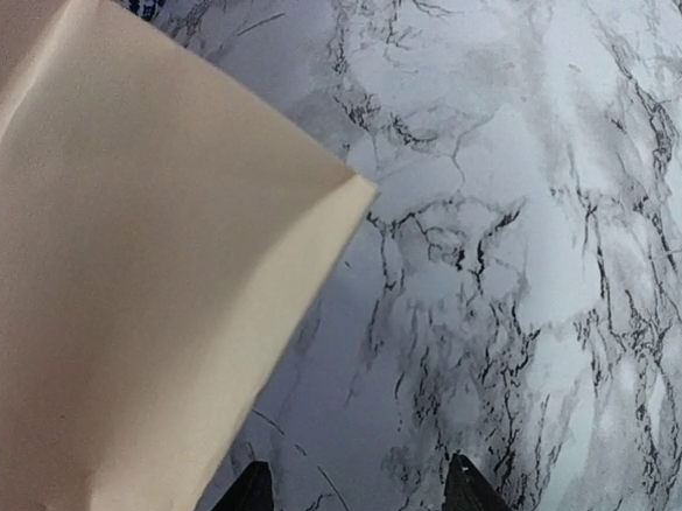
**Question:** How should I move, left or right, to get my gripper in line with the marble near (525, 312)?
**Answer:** It's right for the marble near (525, 312).

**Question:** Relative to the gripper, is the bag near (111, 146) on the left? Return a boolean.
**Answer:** True

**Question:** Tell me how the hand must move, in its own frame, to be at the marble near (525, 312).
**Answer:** The gripper should go 5.2 centimeters right, 2.7 centimeters up and 3.8 centimeters forward.

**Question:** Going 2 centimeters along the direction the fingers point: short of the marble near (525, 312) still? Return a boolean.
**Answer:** True

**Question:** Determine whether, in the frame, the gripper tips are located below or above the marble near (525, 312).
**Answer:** In the frame, the gripper tips are below the marble near (525, 312).

